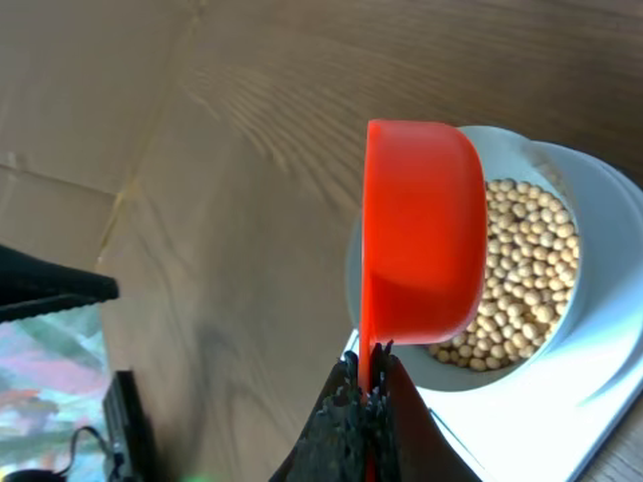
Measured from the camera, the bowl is 19.4 centimetres away.
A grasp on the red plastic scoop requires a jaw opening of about 2.8 centimetres.
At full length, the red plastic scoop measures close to 5.4 centimetres.
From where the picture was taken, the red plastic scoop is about 9.7 centimetres away.
